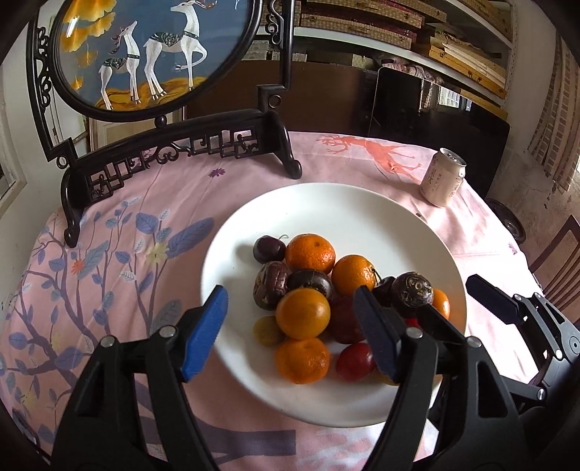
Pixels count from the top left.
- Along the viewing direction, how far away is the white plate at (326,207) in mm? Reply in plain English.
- Maybe 265 mm.
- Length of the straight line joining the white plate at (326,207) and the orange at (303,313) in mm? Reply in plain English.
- It comes to 158 mm.
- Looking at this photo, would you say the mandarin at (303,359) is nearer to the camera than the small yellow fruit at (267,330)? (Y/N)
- Y
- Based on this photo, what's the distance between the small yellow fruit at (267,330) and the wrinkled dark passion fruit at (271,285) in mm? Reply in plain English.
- Just about 34 mm.
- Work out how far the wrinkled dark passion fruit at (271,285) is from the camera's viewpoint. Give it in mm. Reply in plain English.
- 162 mm or so.
